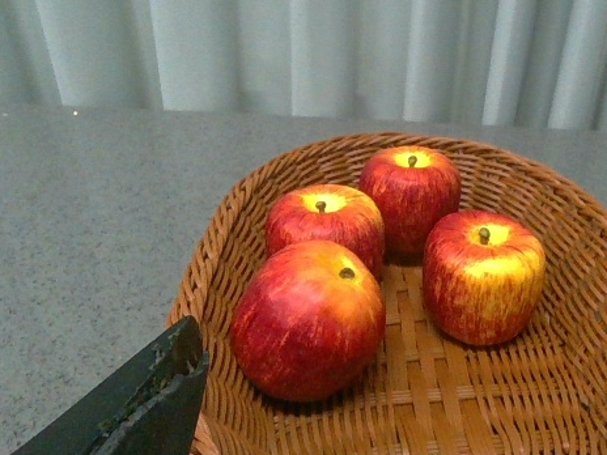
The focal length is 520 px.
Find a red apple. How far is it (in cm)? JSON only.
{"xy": [336, 213], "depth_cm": 29.5}
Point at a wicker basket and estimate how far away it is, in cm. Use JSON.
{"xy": [529, 428], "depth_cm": 25.0}
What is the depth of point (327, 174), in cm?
40.9
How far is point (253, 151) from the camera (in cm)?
55.7
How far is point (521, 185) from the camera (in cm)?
38.7
